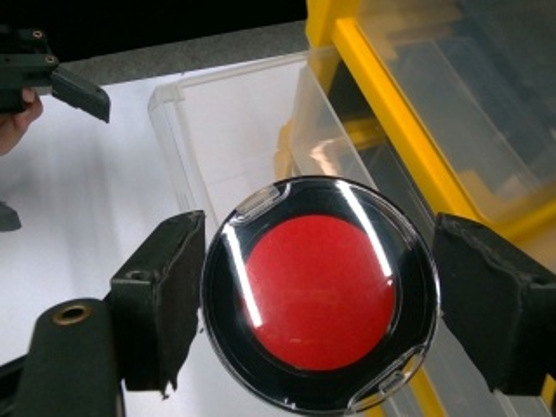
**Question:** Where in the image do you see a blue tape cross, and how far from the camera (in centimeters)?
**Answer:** I can't find the blue tape cross in this picture.

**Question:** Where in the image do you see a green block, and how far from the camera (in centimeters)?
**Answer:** I'd need a view that shows the green block, and this one doesn't.

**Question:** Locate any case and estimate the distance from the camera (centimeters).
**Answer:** x=318, y=292, 8.1 cm

